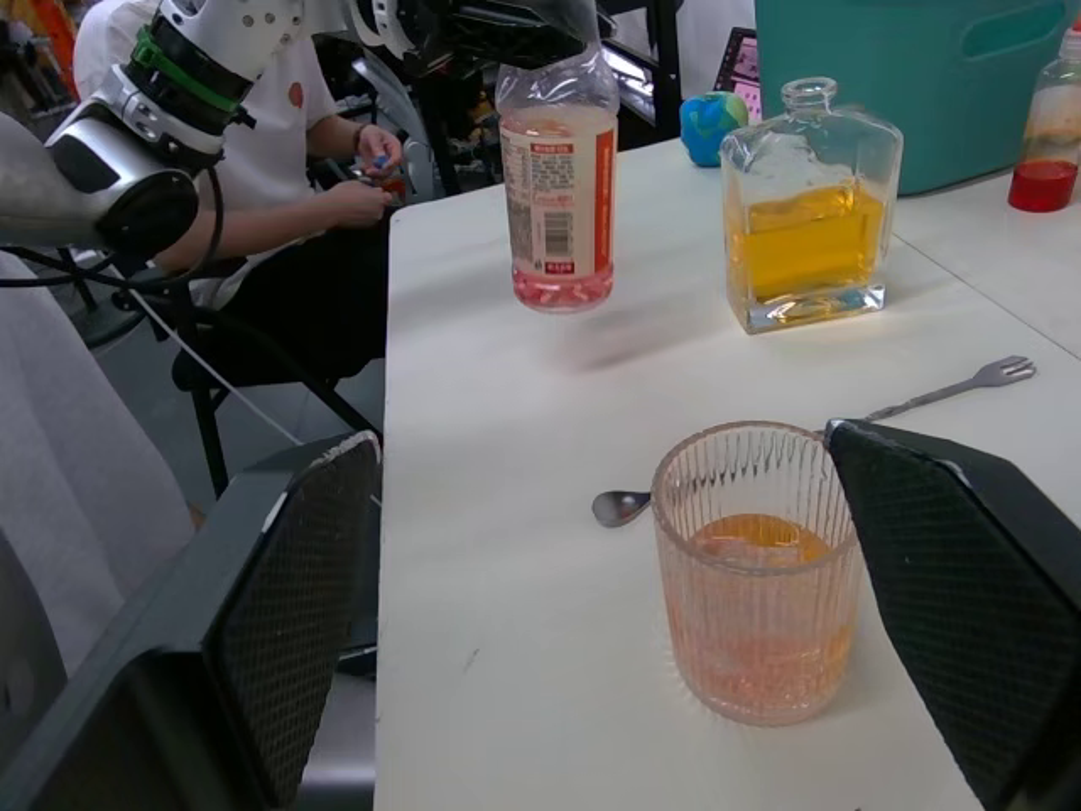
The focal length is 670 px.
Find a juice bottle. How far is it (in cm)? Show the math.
Position in the image: (558, 108)
Endpoints: (557, 63), (557, 311)
Apparent size = 311 - 63 = 248 px
Actual size ≈ 13.7 cm
Distance = focal length * actual size / apparent size = 670 * 13.7 / 248 = 37.0 cm
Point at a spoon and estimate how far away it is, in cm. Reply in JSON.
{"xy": [617, 507], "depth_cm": 33.5}
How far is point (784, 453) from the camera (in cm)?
23.9
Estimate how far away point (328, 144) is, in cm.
116.9
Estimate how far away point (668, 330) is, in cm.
45.1
